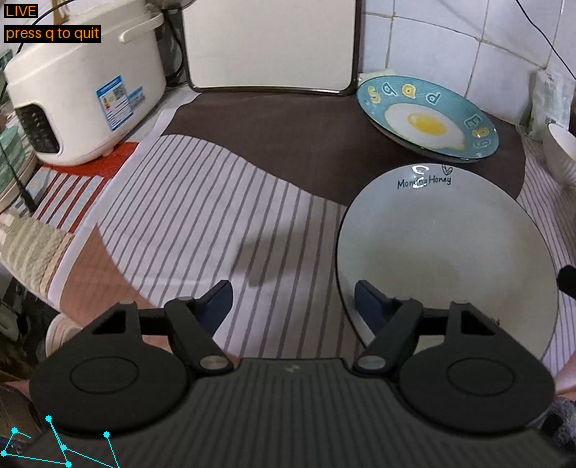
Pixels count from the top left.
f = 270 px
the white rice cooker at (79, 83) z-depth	21.5cm.
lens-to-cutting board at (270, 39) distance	32.2cm.
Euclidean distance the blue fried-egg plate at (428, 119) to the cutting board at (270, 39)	25.1cm.
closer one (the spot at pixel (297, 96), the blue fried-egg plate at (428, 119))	The blue fried-egg plate at (428, 119).
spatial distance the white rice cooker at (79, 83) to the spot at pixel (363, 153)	35.8cm.
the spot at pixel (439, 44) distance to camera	30.4cm.
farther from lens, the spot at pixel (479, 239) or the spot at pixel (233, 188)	The spot at pixel (233, 188).
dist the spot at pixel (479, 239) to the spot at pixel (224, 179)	25.7cm.
